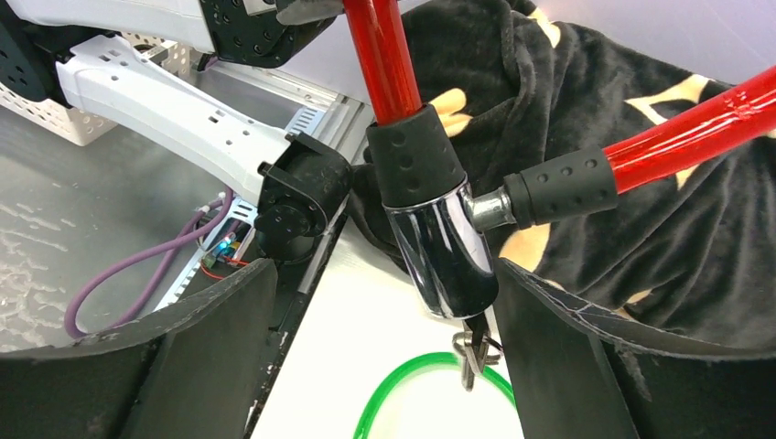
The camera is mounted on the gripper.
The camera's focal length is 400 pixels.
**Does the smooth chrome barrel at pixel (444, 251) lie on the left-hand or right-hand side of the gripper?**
Right.

